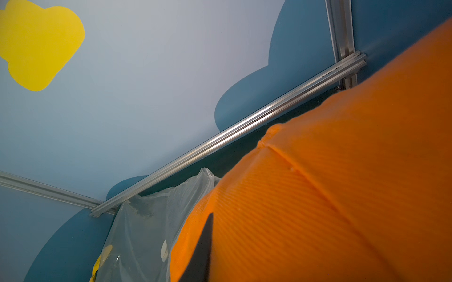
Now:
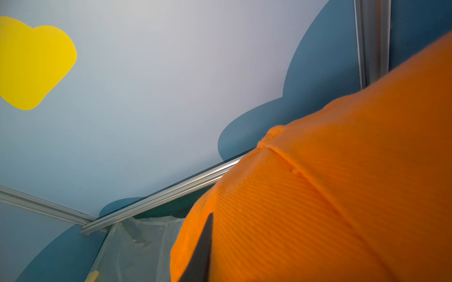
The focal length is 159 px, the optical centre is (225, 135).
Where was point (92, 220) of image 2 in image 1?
[99, 203]
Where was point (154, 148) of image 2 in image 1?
[155, 123]
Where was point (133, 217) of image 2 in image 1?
[139, 194]
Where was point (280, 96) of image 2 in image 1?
[266, 64]
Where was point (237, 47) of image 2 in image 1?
[226, 21]
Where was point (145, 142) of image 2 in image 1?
[147, 117]
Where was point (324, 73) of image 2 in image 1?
[301, 42]
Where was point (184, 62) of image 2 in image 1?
[180, 37]
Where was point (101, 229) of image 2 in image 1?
[109, 211]
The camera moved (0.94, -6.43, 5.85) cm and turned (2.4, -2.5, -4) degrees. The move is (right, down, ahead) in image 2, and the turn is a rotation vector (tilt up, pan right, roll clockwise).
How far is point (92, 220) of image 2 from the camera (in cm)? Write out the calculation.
Match in image 1: (99, 203)
Lens distortion: small, but non-square pixels can throw off triangulation
Depth by eye ≈ 74.1 cm
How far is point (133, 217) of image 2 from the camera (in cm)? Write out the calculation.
Match in image 1: (139, 194)
Lens distortion: small, but non-square pixels can throw off triangulation
Depth by eye ≈ 66.8 cm
